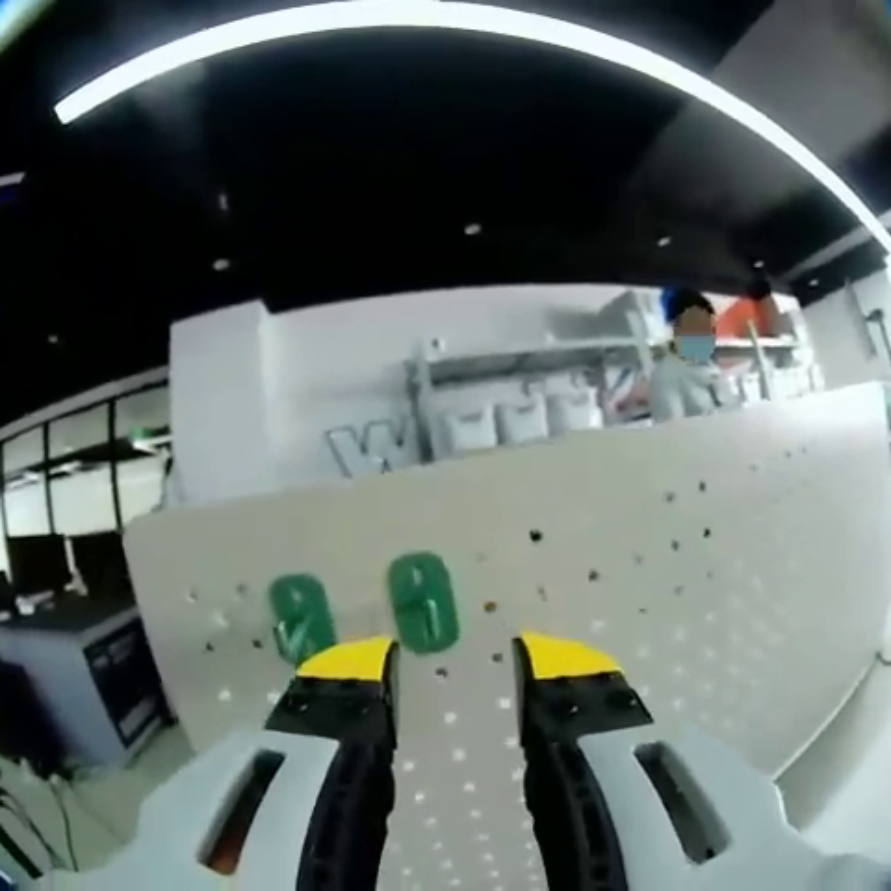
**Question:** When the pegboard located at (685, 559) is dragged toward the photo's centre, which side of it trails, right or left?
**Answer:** right

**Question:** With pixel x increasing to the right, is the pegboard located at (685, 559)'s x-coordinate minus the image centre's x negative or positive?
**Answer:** positive

